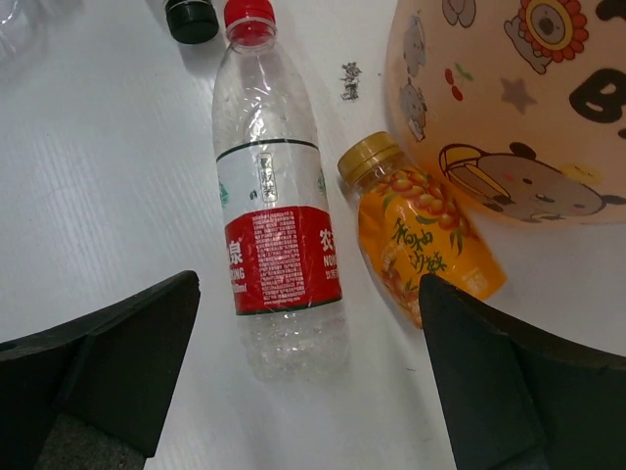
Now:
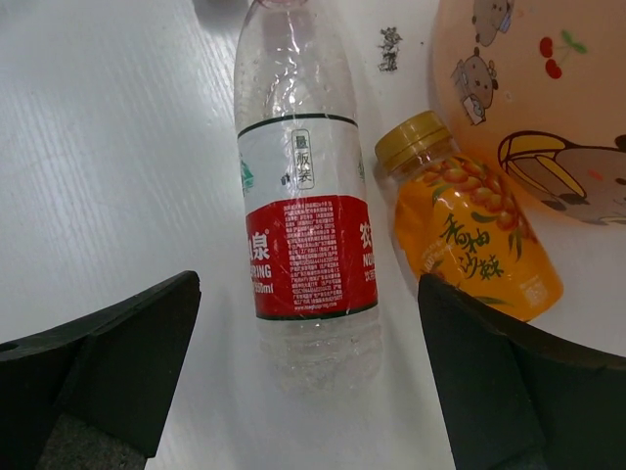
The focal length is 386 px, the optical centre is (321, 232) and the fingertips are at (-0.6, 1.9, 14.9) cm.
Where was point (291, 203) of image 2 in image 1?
[258, 214]
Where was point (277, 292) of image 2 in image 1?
[249, 290]
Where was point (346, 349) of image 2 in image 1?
[311, 337]
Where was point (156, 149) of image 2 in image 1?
[150, 176]
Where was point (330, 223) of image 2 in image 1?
[292, 230]
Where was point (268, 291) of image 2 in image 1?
[243, 290]
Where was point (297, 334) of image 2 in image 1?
[268, 325]
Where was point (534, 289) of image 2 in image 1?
[475, 280]
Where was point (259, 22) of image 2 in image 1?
[232, 65]
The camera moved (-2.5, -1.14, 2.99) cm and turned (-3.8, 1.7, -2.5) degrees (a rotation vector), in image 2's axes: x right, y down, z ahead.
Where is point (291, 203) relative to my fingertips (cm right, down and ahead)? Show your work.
Same point in image 1: (258, 214)
Lens distortion: small
Without the rotation = (258, 214) rotated by (3.8, -1.7, 2.5) degrees = (247, 185)
Parallax in x = 247 - 291 = -44 px
Pixels from centre = 247 - 321 = -74 px
Depth = (focal length * move right - pixels from centre * move ahead) / parallax = (386 * (-2.5) - (-74) * 2.99) / (-44) = (-965 - (-221.26)) / (-44) = -743.74 / (-44) = 16.9 cm
Right of the camera = (x - centre x) * depth / focal length = (291 - 321) * 16.9 / 386 = -1.3 cm
Down from the camera = (y - centre y) * depth / focal length = (203 - 232) * 16.9 / 386 = -1.3 cm
Offset = (right, down, depth) - fingertips = (-1.3, -1.3, 16.9) - (-0.6, 1.9, 14.9) = (-0.7, -3.2, 2.0) cm
Is that point where the fingertips would close? no
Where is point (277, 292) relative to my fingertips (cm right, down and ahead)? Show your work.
Same point in image 1: (249, 290)
Lens distortion: small
Without the rotation = (249, 290) rotated by (3.8, -1.7, 2.5) degrees = (236, 261)
Parallax in x = 236 - 277 = -41 px
Pixels from centre = 236 - 321 = -85 px
Depth = (focal length * move right - pixels from centre * move ahead) / parallax = (386 * (-2.5) - (-85) * 2.99) / (-41) = (-965 - (-254.15)) / (-41) = -710.85 / (-41) = 17.3 cm
Right of the camera = (x - centre x) * depth / focal length = (277 - 321) * 17.3 / 386 = -2.0 cm
Down from the camera = (y - centre y) * depth / focal length = (292 - 232) * 17.3 / 386 = 2.7 cm
Offset = (right, down, depth) - fingertips = (-2.0, 2.7, 17.3) - (-0.6, 1.9, 14.9) = (-1.4, 0.8, 2.4) cm
Is that point where the fingertips would close? no
